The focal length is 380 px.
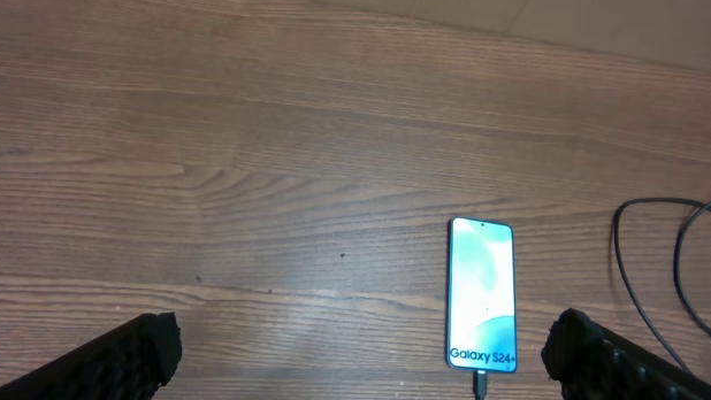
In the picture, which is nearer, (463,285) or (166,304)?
(166,304)

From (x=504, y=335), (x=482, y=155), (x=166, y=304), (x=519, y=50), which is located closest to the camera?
(x=166, y=304)

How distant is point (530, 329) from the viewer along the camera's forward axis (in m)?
0.404

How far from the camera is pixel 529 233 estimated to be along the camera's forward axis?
441mm

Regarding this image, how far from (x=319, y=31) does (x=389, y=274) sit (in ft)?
1.031

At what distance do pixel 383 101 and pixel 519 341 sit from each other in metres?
0.313

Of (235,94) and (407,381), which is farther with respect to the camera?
(235,94)

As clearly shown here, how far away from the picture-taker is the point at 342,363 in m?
0.354

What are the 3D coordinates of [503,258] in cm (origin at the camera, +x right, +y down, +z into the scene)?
(16.3, 6.4, 41.4)

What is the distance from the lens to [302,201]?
0.398 m

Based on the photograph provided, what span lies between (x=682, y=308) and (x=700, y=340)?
0.038 m

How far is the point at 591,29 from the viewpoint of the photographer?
1.730 feet

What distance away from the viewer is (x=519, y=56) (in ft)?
1.743

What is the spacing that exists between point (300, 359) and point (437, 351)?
137 mm

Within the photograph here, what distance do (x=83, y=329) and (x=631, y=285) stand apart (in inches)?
22.97

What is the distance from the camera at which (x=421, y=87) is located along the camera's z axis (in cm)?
47.9

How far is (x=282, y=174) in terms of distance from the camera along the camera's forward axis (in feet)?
1.323

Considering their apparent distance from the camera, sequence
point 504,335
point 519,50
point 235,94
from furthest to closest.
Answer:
point 519,50, point 235,94, point 504,335

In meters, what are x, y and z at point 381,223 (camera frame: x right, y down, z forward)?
(0.028, 0.026, 0.408)

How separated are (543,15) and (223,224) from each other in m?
0.493

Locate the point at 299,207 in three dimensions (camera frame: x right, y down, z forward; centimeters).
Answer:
(-5.9, 0.8, 39.5)

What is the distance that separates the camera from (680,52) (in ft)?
1.842

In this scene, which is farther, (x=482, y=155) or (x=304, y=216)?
(x=482, y=155)
